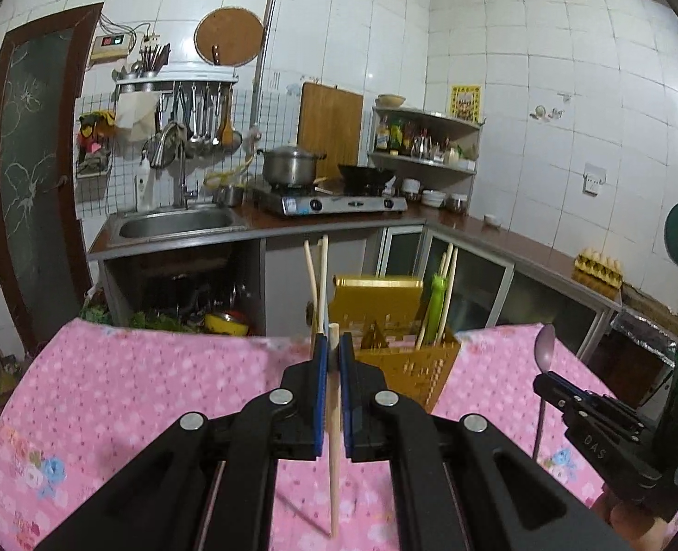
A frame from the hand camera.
Which is nearest the camera out of the pot at column 289, row 165 and the pink flowered tablecloth at column 125, row 394?
1. the pink flowered tablecloth
2. the pot
1
need distance the wok at column 366, row 174 to the yellow perforated utensil holder at column 403, row 352
1. 124 cm
2. 74 cm
1
Please report how much more distance separates the camera from the wok at column 366, row 174 than from the green utensil at column 436, row 301.
1. 104 cm
2. 62 cm
1
The point at column 270, row 453 or the gas stove at column 338, row 202, which one's closer?
1. the gas stove at column 338, row 202
2. the point at column 270, row 453
2
Please report the distance between the lens and the yellow perforated utensil holder at column 403, row 352.
1. 17 cm
2. 10 cm
3. 26 cm
3
